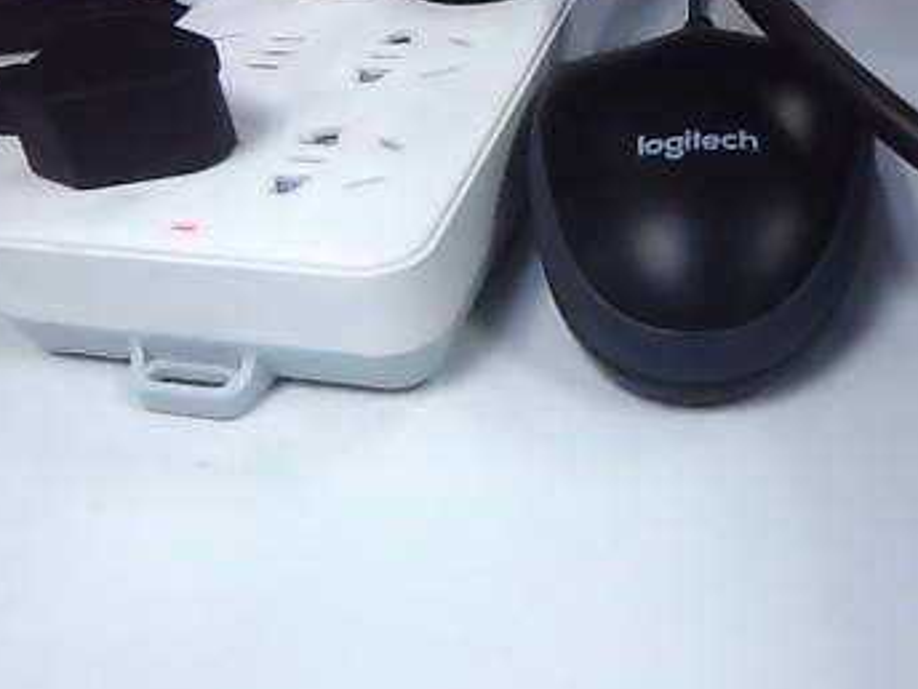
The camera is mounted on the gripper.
Q: What width must the gripper clear to close on the black Logitech mouse at pixel [697, 172] (millimetres)?
A: 59
Q: need distance the white power strip at pixel [324, 257] to the black Logitech mouse at pixel [697, 172]
Answer in millimetres.
A: 64
